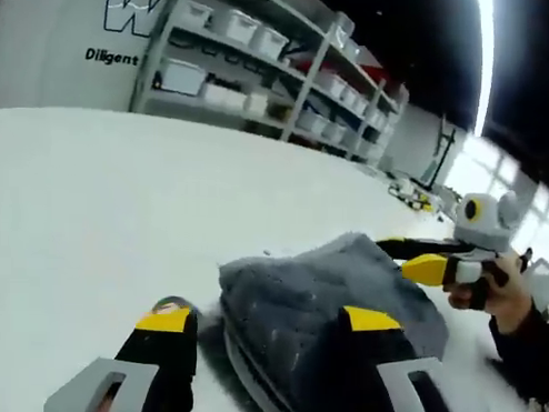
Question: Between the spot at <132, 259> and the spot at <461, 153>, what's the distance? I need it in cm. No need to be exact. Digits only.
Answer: 662

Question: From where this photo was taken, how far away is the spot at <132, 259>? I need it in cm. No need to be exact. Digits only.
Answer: 16

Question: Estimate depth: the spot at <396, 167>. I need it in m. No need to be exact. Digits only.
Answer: 5.42

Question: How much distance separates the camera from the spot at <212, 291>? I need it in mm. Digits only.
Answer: 174

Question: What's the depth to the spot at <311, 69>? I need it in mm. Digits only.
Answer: 2105

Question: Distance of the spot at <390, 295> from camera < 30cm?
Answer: yes

